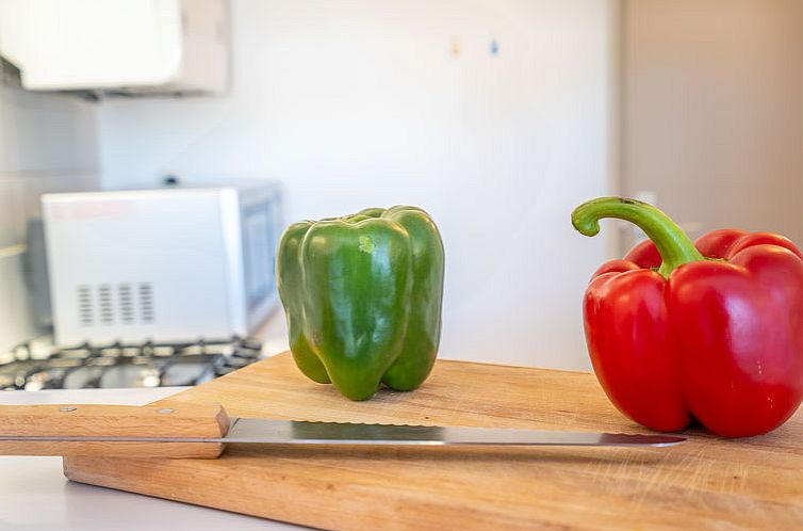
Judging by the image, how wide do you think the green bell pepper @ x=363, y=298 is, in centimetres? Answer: Approx. 7.8 centimetres
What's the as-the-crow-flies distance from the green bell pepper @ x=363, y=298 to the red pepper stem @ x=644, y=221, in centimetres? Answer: Approx. 14.1 centimetres
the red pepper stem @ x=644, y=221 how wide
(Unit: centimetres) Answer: Approx. 1.1 centimetres
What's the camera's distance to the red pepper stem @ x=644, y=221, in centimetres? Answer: Approx. 61.5 centimetres
